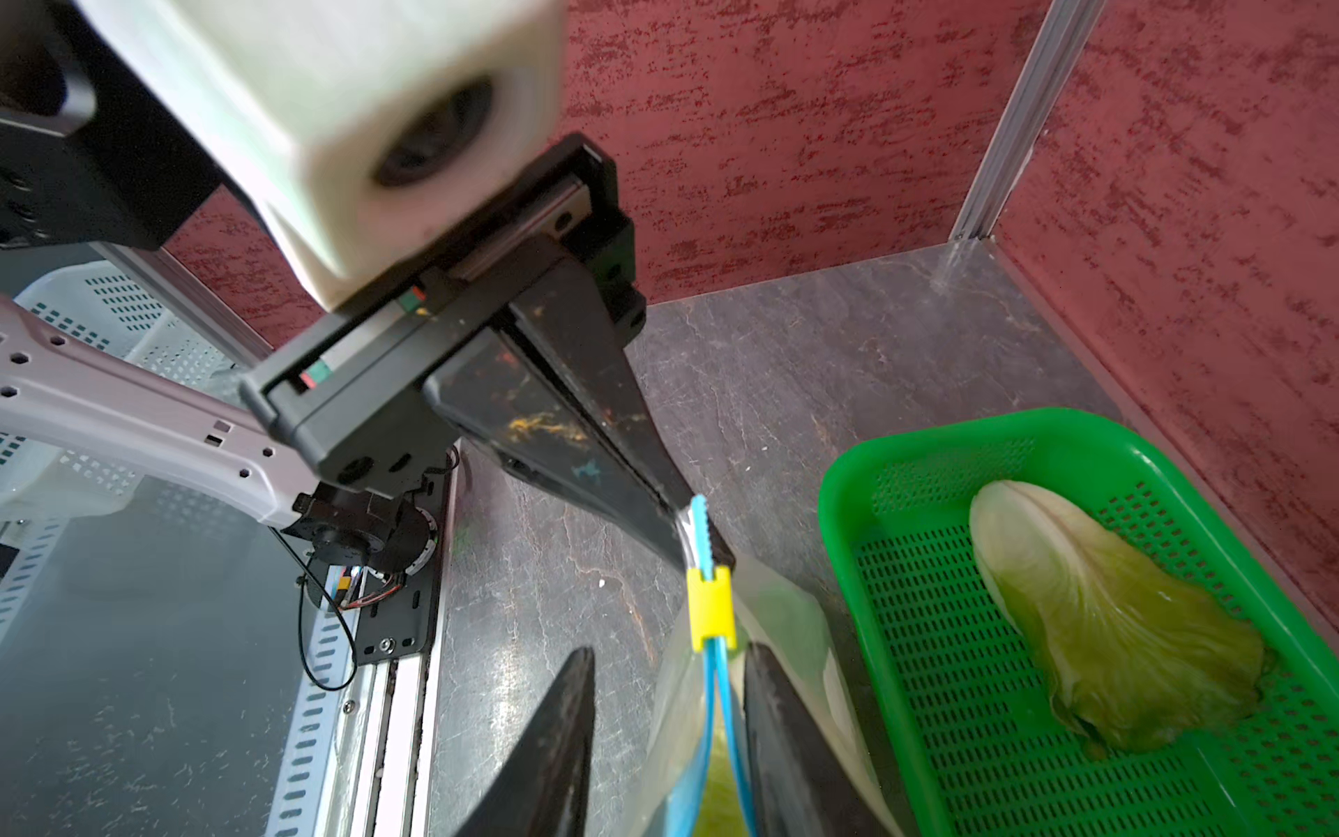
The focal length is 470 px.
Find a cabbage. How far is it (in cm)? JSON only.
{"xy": [1151, 664], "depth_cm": 28.7}
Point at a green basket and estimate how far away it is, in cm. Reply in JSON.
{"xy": [997, 771], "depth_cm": 33.9}
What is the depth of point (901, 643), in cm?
38.9
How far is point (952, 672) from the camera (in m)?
0.376
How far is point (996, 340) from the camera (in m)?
0.550
